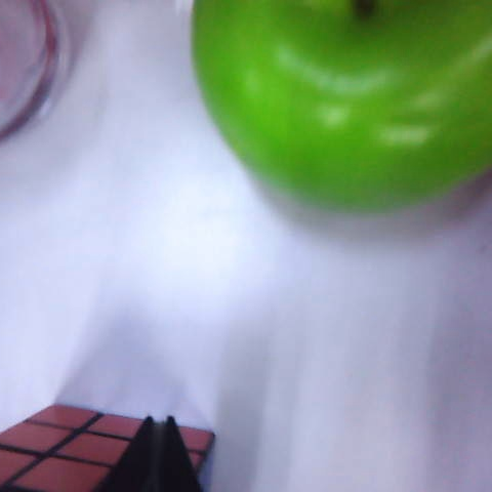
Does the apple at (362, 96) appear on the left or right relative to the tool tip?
Right
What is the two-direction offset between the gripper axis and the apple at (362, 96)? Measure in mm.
Right 38 mm and up 60 mm
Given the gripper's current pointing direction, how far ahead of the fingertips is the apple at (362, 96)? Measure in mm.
Roughly 27 mm
